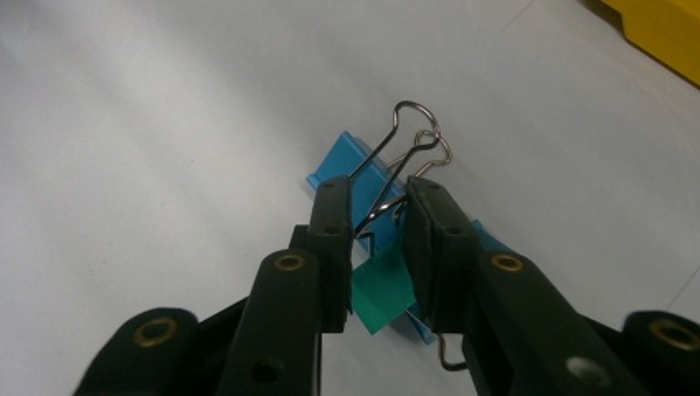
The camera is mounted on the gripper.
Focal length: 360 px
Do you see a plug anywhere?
no
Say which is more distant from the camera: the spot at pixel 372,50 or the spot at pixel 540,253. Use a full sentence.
Between the spot at pixel 372,50 and the spot at pixel 540,253, the more distant from the lens is the spot at pixel 372,50.
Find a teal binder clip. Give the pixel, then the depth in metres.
380,299, 0.097 metres
